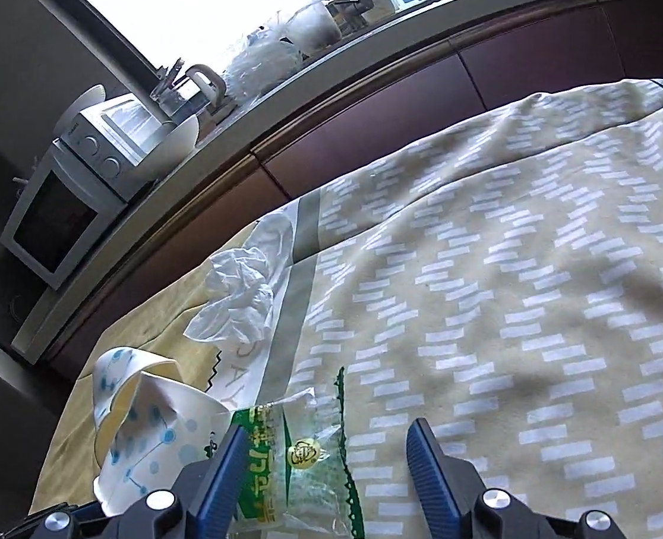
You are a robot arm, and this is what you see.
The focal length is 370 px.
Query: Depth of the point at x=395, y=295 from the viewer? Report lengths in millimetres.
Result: 174 mm
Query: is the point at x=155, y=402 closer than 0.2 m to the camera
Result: yes
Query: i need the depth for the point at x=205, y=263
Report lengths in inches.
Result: 13.8 in
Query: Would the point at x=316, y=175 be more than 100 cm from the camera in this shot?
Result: no
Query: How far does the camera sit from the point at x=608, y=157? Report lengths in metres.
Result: 0.148 m
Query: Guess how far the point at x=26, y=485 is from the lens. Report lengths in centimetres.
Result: 86.0 cm
